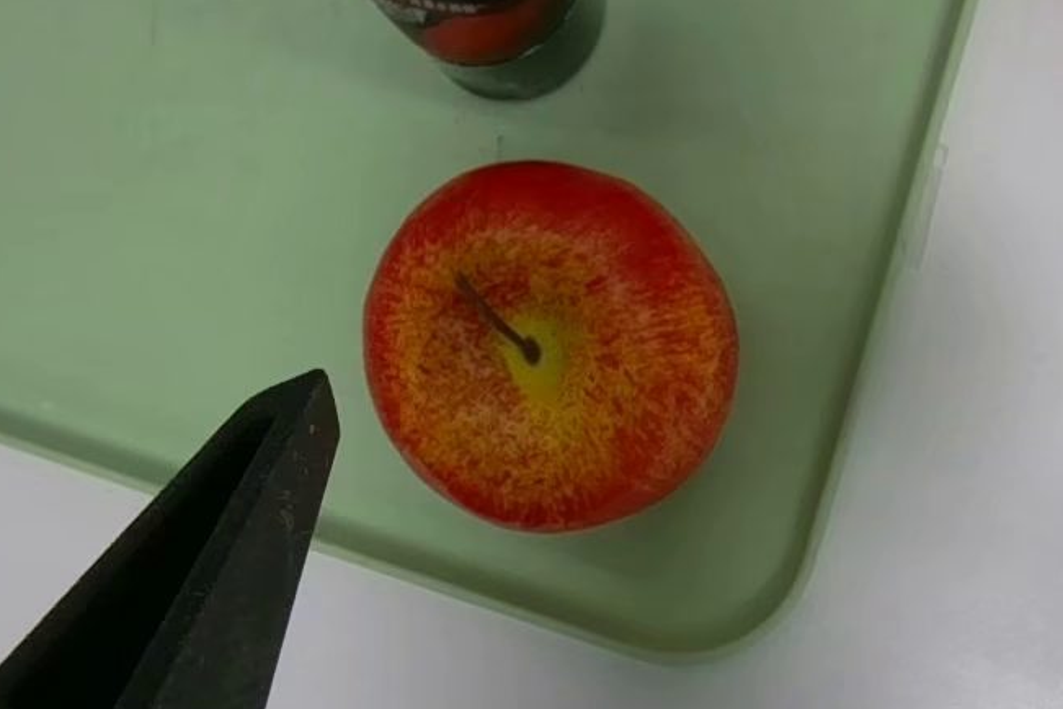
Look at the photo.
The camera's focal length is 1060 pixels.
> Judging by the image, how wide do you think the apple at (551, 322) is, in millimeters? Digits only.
75
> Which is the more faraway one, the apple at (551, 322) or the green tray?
green tray
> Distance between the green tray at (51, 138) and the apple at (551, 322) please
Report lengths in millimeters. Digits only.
194
